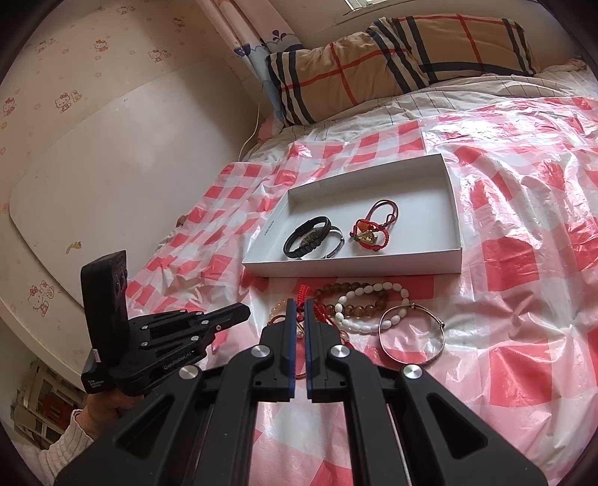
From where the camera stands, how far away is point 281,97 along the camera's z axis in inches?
34.81

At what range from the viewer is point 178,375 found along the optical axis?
0.062m

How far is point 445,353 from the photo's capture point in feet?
0.473

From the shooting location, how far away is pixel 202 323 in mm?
189

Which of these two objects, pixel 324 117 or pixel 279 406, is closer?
pixel 279 406

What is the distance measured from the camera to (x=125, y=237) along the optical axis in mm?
658

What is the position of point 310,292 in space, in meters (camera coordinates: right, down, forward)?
(0.013, 0.050, 0.275)

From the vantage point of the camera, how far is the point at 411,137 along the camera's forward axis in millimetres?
430

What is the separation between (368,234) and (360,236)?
1.1 cm

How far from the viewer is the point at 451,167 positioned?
0.285 m

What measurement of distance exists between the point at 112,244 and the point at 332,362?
87.2 centimetres

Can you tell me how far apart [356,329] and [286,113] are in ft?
3.290

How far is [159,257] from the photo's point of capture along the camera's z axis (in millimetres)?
608

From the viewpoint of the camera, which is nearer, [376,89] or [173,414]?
[173,414]

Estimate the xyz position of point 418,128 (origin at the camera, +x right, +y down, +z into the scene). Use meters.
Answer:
(0.279, -0.288, 0.433)

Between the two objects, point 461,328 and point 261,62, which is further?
point 261,62

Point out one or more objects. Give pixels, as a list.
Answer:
- thin silver wire bangle [409,332]

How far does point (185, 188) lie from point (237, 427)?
39.07 inches
